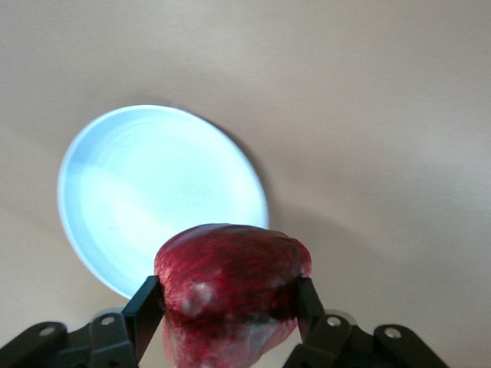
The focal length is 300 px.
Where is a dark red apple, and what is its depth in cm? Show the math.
Position in the image: (227, 275)
Opposite edges: (165, 295), (294, 295)
Span in the image = 294 - 165 = 129 px
Actual span ≈ 5.8 cm
Depth = focal length * actual span / span in the image = 300 * 5.8 / 129 = 13.5 cm
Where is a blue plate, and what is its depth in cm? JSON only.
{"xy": [149, 172], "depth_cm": 28.1}
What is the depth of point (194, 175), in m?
0.27
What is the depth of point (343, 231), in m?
0.27
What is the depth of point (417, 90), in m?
0.23
